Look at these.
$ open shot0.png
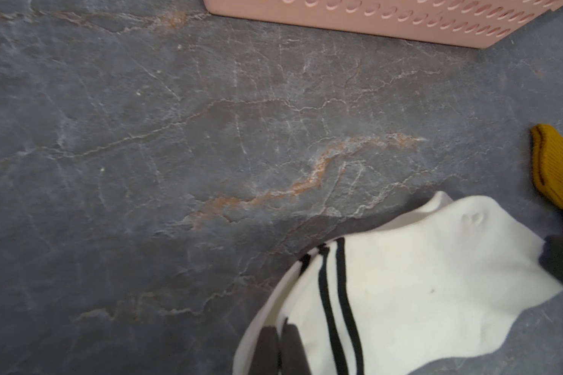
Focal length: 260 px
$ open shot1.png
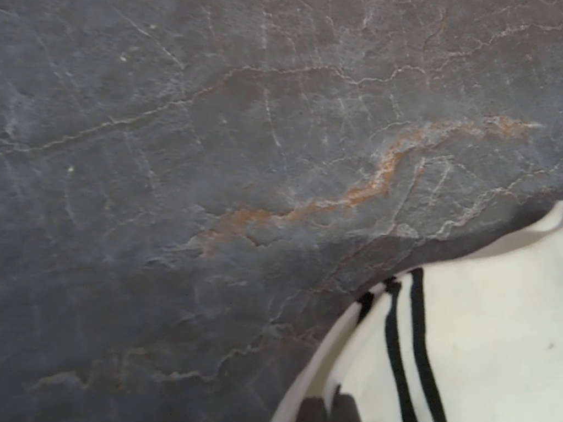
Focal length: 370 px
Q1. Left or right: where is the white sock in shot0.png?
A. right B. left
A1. A. right

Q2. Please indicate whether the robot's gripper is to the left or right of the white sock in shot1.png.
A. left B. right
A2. A. left

